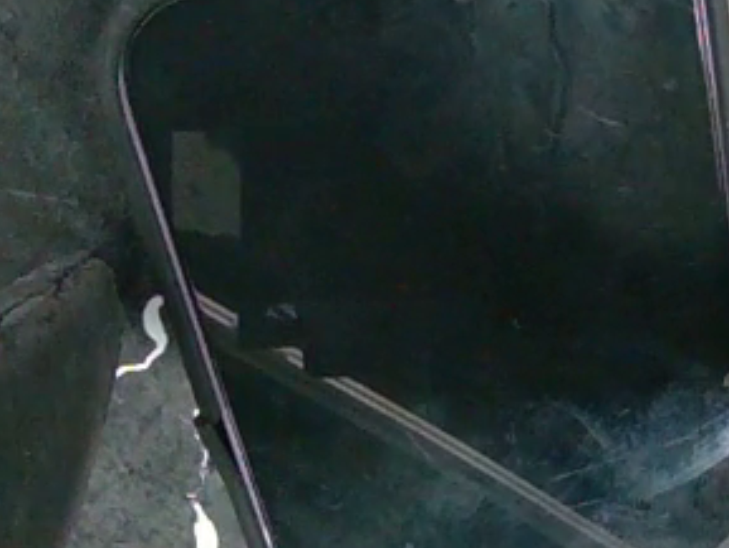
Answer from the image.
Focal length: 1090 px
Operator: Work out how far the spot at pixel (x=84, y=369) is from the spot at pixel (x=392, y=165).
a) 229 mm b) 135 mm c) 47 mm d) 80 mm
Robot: c
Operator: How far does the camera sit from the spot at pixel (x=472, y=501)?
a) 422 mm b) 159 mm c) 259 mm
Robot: b
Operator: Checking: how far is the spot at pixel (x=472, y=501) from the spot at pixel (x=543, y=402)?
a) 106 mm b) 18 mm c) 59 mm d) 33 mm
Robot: b
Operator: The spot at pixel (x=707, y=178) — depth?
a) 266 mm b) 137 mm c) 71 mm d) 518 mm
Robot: b
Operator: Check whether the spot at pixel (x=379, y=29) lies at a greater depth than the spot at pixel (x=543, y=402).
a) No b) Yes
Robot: a
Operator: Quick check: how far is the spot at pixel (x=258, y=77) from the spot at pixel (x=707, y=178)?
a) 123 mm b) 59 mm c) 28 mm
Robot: b
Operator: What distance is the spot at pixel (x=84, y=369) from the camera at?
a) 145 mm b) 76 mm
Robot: a
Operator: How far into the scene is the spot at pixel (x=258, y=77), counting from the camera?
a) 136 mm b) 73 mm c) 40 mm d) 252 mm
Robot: a
